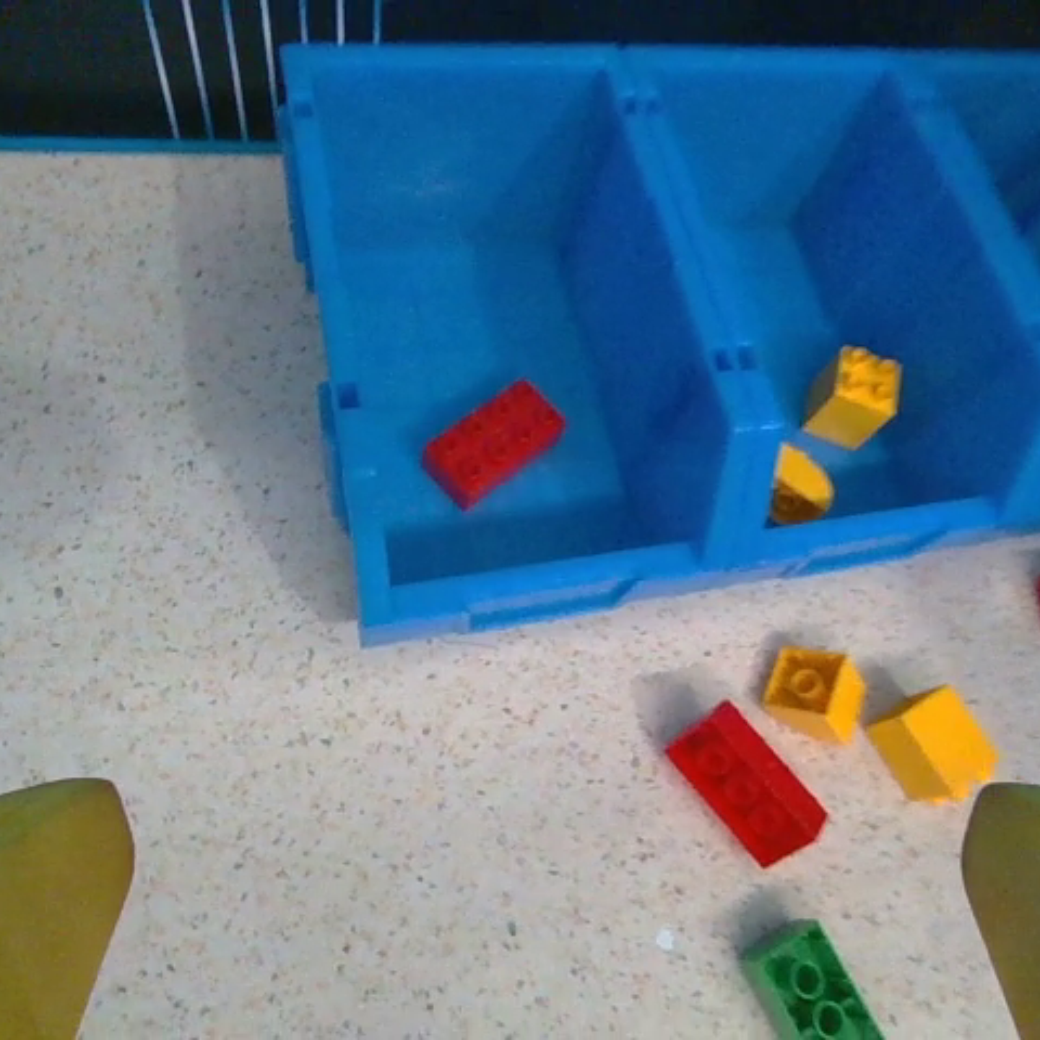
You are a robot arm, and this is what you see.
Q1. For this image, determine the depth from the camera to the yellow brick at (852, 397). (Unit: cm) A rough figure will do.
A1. approximately 42 centimetres

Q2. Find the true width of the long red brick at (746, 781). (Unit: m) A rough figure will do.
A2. approximately 0.04 metres

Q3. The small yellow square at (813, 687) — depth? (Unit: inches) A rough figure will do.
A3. approximately 15 inches

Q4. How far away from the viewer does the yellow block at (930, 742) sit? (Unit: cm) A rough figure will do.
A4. approximately 36 centimetres

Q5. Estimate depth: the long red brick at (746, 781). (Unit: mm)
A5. approximately 348 millimetres

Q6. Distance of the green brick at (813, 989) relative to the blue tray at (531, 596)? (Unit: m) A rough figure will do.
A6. approximately 0.19 metres

